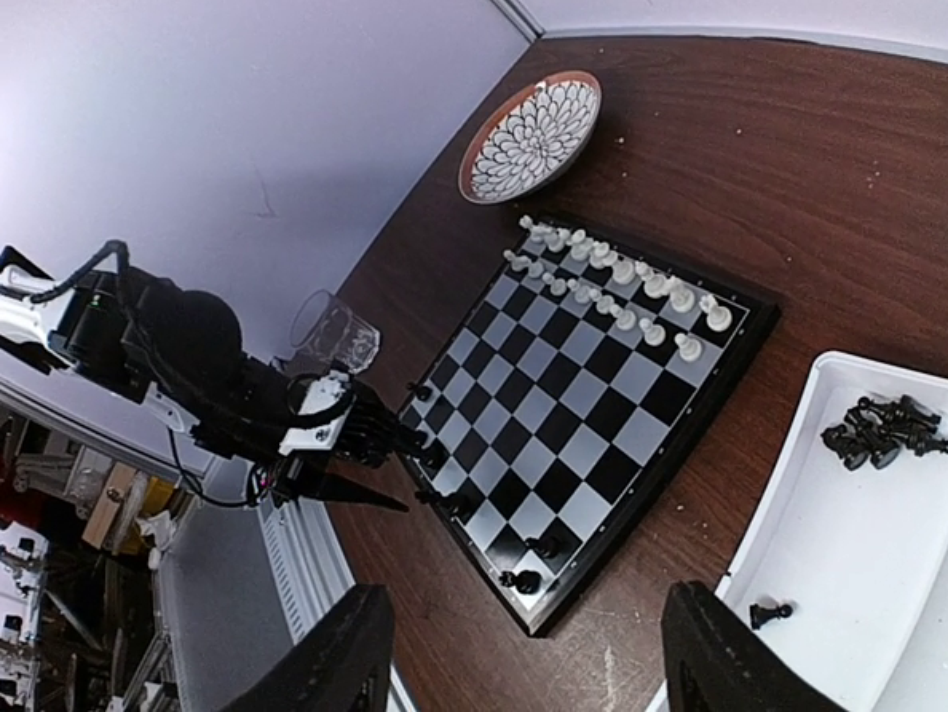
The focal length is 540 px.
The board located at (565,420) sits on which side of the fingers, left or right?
Looks like right.
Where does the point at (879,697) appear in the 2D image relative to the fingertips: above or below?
In the 2D image, the point at (879,697) is below the fingertips.
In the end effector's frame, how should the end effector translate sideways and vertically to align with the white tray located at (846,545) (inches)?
Aligning the claw with the white tray located at (846,545) in the tool frame takes 7.1 inches to the right and 4.9 inches down.
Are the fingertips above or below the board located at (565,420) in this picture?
In the picture, the fingertips are below the board located at (565,420).
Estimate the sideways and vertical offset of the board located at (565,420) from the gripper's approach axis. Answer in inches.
In the gripper's frame, pointing the fingers straight at the board located at (565,420) calls for a shift of 1.3 inches to the right and 5.5 inches down.
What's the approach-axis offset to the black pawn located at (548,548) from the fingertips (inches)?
It's 7.8 inches.
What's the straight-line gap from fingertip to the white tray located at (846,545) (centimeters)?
The gap is 24.6 centimeters.
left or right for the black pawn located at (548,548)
Pretty sure it's right.
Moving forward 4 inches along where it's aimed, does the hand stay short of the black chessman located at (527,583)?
yes
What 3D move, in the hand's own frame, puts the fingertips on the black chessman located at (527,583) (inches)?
You'd move 0.1 inches to the right, 8.4 inches down and 7.2 inches forward.
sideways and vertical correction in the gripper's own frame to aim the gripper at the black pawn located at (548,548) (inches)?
In the tool frame, pointing the fingers straight at the black pawn located at (548,548) calls for a shift of 0.7 inches to the right and 7.6 inches down.
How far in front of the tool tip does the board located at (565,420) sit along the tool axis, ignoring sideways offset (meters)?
Approximately 0.277 meters.
